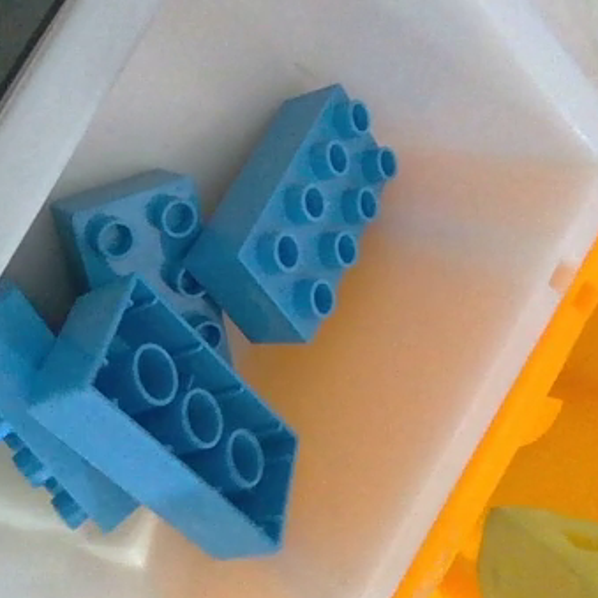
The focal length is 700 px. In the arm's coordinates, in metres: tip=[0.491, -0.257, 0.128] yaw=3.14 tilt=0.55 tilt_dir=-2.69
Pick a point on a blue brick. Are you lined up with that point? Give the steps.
Blue brick: at (198, 447)
Where the gripper would land: (90, 416)
Gap right in the image ≈ 0.025 m
Gap up in the image ≈ -0.013 m
Image right, in the arm's axes = (cos(yaw), sin(yaw)) = (cos(3.14), sin(3.14)) = (-1.000, 0.002)
Image up, in the arm's axes = (-sin(yaw), cos(yaw)) = (-0.002, -1.000)
Move = gap right · image right + gap up · image up = 0.025 · (-1.000, 0.002) + (-0.013) · (-0.002, -1.000) = (-0.025, 0.013) m
New position = tip + move = (0.491, -0.257) + (-0.025, 0.013) = (0.466, -0.244) m
Length of the move = √((-0.025)² + 0.013²) = 0.028 m
Lined up (within 0.02 m)? 0.028 ≥ 0.02, so no
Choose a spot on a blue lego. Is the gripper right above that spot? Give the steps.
Blue lego: at (279, 242)
Where the gripper would land: (90, 416)
Gap right in the image ≈ 0.052 m
Gap up in the image ≈ 0.028 m
Image right, in the arm's axes = (cos(yaw), sin(yaw)) = (cos(3.14), sin(3.14)) = (-1.000, 0.002)
Image up, in the arm's axes = (-sin(yaw), cos(yaw)) = (-0.002, -1.000)
Move = gap right · image right + gap up · image up = 0.052 · (-1.000, 0.002) + 0.028 · (-0.002, -1.000) = (-0.052, -0.028) m
New position = tip + move = (0.491, -0.257) + (-0.052, -0.028) = (0.439, -0.285) m
Length of the move = √((-0.052)² + (-0.028)²) = 0.059 m
Lined up (within 0.02 m)? 0.059 ≥ 0.02, so no
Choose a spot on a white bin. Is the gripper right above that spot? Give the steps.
White bin: at (205, 39)
Where the gripper would land: (90, 416)
Gap right in the image ≈ 0.051 m
Gap up in the image ≈ 0.076 m
Image right, in the arm's axes = (cos(yaw), sin(yaw)) = (cos(3.14), sin(3.14)) = (-1.000, 0.002)
Image up, in the arm's axes = (-sin(yaw), cos(yaw)) = (-0.002, -1.000)
Move = gap right · image right + gap up · image up = 0.051 · (-1.000, 0.002) + 0.076 · (-0.002, -1.000) = (-0.051, -0.076) m
New position = tip + move = (0.491, -0.257) + (-0.051, -0.076) = (0.440, -0.333) m
Length of the move = √((-0.051)² + (-0.076)²) = 0.092 m
Lined up (within 0.02 m)? 0.092 ≥ 0.02, so no
